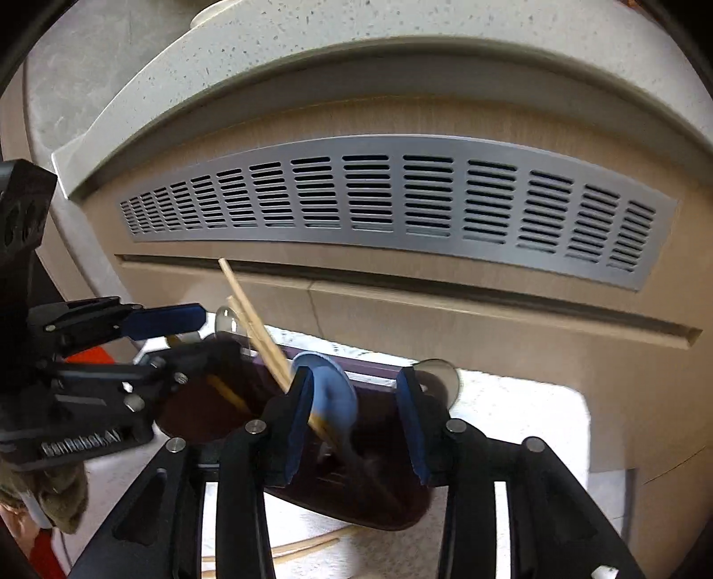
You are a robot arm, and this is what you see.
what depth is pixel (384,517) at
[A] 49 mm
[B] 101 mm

[B]

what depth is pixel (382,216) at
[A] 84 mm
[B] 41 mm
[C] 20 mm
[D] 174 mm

[D]

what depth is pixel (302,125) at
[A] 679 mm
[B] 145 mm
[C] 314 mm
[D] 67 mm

[B]

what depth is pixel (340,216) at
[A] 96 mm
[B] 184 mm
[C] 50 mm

[B]

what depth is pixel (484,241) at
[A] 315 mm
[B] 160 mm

[B]

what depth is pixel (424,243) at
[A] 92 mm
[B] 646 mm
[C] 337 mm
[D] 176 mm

[D]

